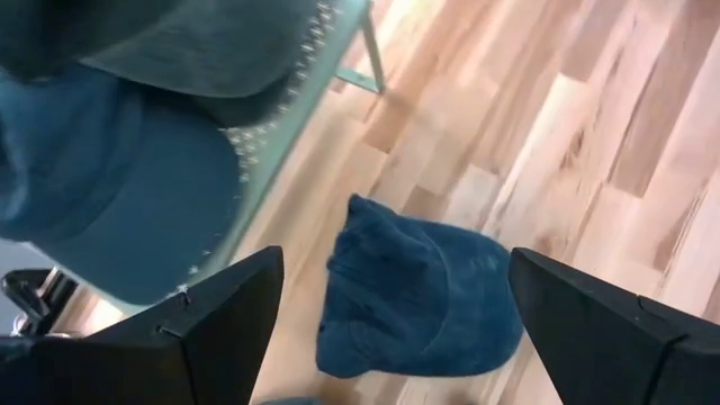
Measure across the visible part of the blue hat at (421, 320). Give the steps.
Real size ≈ 15.8 cm
Endpoints: (414, 375), (435, 223)
Size in pixels = √((435 - 414)² + (375 - 223)²) = 153 px
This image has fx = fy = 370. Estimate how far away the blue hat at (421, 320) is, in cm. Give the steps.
Distance from the camera = focal length · real size / size in pixels = 370 · 15.8 / 153 = 38.2 cm
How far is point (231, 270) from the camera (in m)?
0.086
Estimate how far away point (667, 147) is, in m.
0.391
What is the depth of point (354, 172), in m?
0.434
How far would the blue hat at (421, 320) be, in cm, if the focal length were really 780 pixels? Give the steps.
Distance from the camera = focal length · real size / size in pixels = 780 · 15.8 / 153 = 80.5 cm
